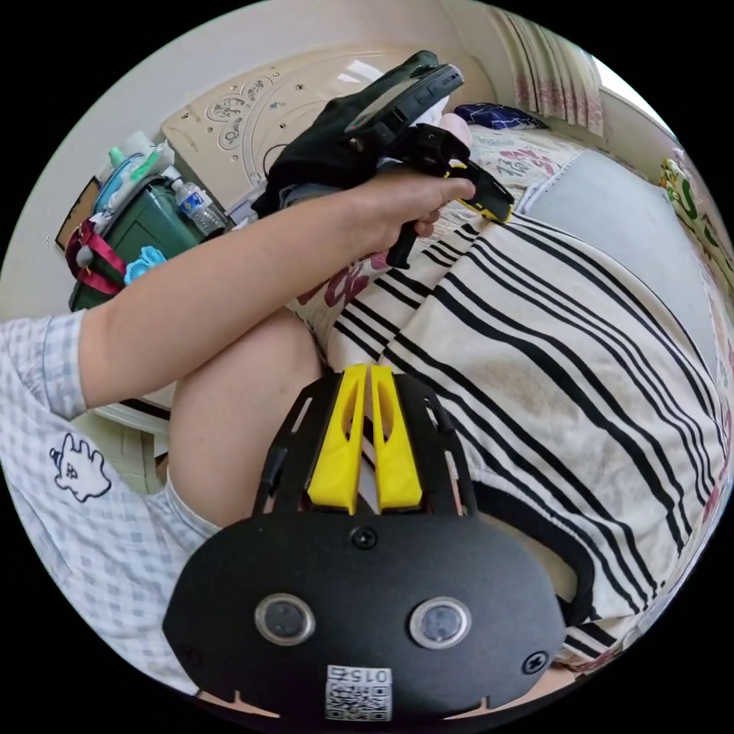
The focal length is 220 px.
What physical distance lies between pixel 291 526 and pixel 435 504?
0.041m

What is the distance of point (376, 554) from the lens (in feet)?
0.132

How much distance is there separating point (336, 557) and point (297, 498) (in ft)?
0.078

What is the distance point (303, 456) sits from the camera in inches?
2.82

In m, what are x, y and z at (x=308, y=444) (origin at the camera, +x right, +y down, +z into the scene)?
(-0.020, 0.026, 0.076)

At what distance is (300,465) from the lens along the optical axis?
69 millimetres

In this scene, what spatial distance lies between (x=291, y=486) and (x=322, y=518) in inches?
0.71

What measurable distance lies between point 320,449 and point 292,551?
0.124ft

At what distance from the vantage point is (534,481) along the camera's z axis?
0.149 m

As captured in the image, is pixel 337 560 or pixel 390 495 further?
pixel 390 495

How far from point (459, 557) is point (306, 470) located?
0.052m

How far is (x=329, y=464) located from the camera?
2.74 inches

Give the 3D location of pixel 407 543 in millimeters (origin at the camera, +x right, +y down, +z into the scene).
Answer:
(11, 41, 42)

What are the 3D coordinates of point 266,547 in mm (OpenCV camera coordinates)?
(-24, 44, 41)

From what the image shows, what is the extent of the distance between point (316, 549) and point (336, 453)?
0.035 metres

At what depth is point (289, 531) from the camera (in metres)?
0.045

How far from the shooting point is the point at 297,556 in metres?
0.040

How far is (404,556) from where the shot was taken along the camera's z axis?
39 mm

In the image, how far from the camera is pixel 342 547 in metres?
0.042
